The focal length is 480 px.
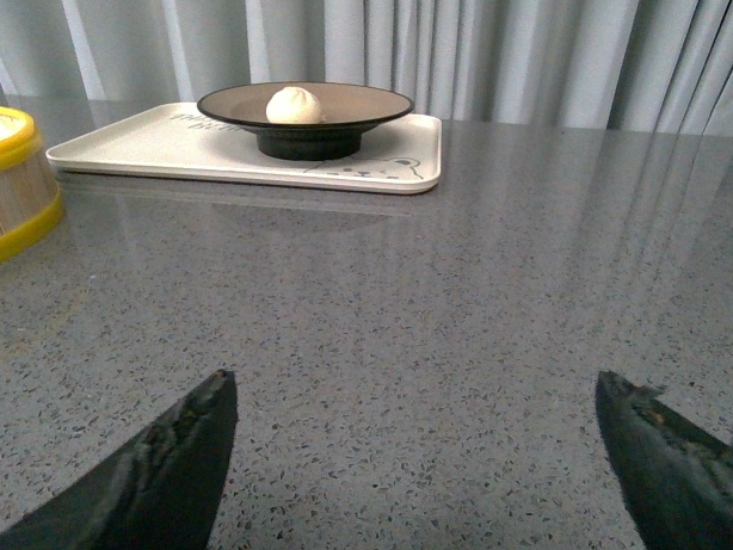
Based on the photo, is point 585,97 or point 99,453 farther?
point 585,97

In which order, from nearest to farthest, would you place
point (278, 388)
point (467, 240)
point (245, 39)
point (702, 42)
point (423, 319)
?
point (278, 388) → point (423, 319) → point (467, 240) → point (702, 42) → point (245, 39)

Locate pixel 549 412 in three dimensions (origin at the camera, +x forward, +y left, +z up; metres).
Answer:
(0.196, -0.076, -0.057)

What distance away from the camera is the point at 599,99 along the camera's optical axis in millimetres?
642

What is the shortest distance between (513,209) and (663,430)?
0.33 m

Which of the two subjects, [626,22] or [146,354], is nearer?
[146,354]

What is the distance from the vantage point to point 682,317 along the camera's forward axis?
0.851 ft

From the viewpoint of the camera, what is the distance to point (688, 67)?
596mm

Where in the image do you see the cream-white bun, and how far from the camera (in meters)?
(293, 105), 0.483 meters

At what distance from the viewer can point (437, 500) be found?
161 millimetres

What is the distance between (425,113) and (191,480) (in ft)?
2.20

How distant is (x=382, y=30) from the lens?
0.63 m

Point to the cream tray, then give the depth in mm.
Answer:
[141, 147], 525 mm

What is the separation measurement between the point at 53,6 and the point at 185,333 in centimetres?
76.0

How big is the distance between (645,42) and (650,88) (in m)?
0.06

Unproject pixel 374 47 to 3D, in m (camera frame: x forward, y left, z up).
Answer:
(0.644, -0.011, 0.310)

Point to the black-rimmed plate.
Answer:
[367, 103]

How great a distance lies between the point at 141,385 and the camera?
0.20 m

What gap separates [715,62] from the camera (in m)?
0.59

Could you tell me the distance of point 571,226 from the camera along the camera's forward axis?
0.36 meters
